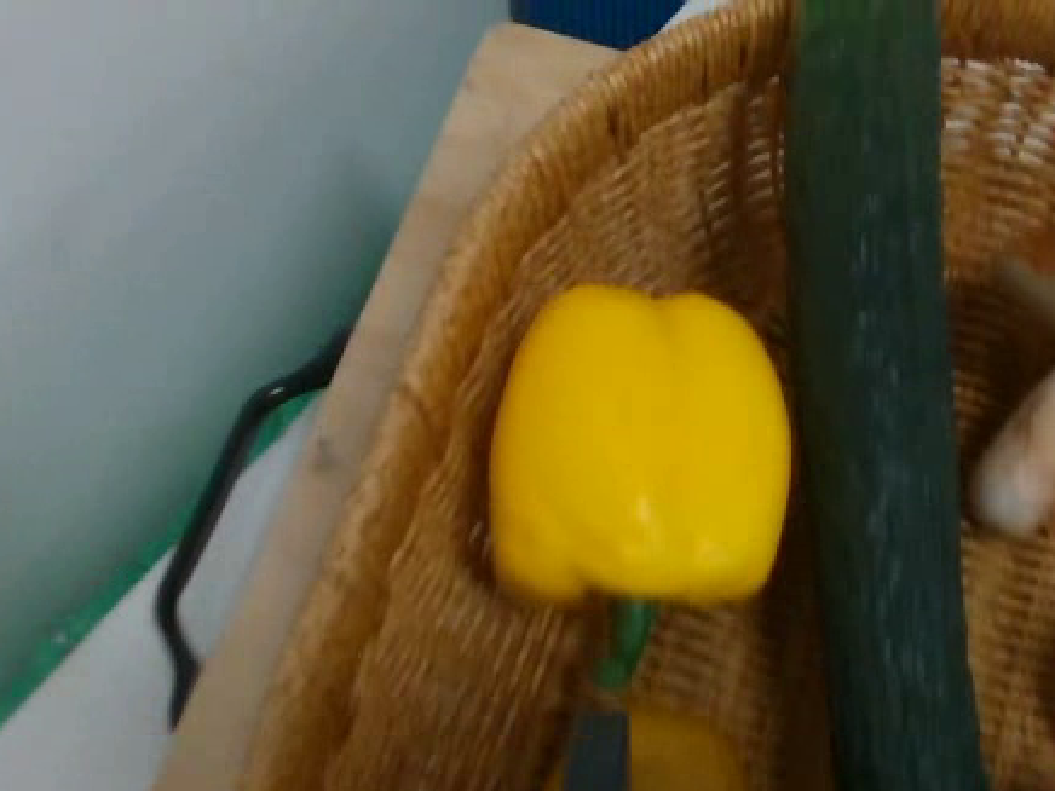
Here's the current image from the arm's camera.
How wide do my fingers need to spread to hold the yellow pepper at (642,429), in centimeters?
I'd put it at 6.9 centimeters.

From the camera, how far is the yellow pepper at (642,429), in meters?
Depth: 0.331 meters.

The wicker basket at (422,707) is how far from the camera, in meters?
Close to 0.359 meters.

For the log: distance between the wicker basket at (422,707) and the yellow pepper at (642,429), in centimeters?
About 9.0 centimeters.

